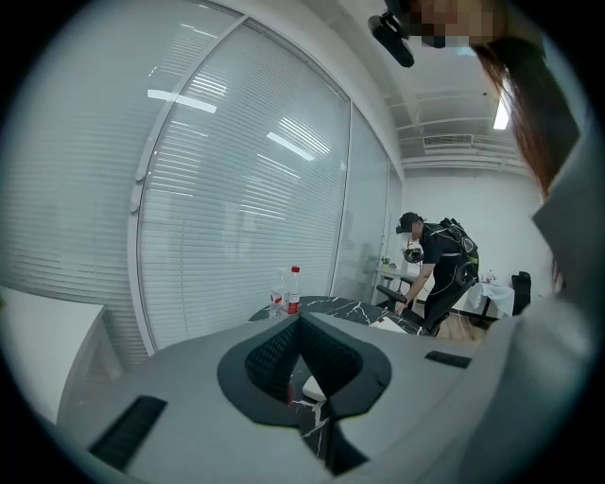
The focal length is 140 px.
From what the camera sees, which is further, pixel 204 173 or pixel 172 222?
pixel 204 173

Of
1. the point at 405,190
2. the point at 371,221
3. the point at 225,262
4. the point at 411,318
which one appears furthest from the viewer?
the point at 405,190

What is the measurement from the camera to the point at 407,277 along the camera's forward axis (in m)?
1.318

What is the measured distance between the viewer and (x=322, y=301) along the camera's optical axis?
77.0 centimetres

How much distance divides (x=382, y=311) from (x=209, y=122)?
1.191 metres

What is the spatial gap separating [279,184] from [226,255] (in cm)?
39.7

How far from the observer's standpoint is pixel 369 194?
4.205 ft

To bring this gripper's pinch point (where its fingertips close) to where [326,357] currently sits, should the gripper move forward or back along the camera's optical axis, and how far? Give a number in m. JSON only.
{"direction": "back", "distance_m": 0.039}

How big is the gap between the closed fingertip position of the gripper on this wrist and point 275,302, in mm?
405

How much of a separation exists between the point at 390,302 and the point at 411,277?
738 millimetres

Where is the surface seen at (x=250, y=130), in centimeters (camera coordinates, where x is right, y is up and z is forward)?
(-22.3, 47.2, 49.8)

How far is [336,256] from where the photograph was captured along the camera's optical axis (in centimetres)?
102.3

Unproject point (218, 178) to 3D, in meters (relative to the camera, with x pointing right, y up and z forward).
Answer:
(-0.313, 0.238, 0.465)

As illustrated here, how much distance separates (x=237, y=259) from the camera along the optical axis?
1.854 ft

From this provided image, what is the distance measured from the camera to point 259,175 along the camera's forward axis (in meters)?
0.571

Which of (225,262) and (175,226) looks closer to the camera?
(175,226)

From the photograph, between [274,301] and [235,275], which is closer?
[274,301]

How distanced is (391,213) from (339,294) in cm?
153.8

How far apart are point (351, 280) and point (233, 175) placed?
120.9 centimetres

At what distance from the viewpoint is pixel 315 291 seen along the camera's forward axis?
0.941 m

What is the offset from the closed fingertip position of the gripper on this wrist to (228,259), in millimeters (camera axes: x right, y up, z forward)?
(-308, -20, 428)

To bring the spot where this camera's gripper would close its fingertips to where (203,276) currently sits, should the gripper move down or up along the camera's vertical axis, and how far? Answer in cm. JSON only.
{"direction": "down", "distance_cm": 8.2}

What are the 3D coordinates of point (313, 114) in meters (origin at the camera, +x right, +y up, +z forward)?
(0.068, 0.777, 0.702)

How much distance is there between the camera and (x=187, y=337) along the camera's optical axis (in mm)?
431

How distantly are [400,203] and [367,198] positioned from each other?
5.200ft

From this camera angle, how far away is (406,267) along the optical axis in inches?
63.77

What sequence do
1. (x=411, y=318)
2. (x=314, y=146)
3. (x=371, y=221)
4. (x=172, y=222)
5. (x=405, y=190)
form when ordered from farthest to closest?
(x=405, y=190) > (x=371, y=221) > (x=411, y=318) > (x=314, y=146) > (x=172, y=222)
